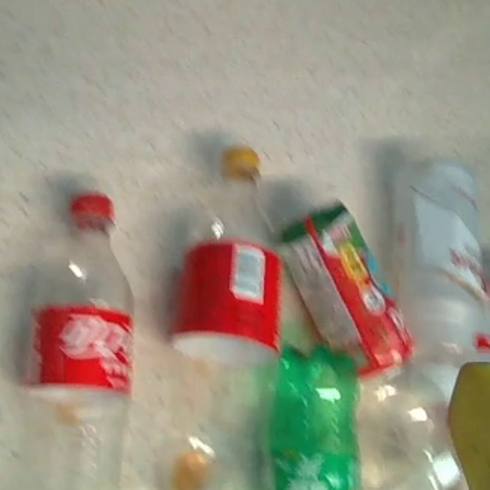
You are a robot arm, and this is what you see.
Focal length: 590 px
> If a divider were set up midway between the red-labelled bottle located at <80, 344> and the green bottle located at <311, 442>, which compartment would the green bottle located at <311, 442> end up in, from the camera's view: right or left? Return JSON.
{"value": "right"}
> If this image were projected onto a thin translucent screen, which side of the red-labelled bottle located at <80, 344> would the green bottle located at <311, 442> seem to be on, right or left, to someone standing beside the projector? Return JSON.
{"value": "right"}
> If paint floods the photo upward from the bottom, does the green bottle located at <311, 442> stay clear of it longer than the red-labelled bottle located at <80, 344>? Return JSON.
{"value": "no"}
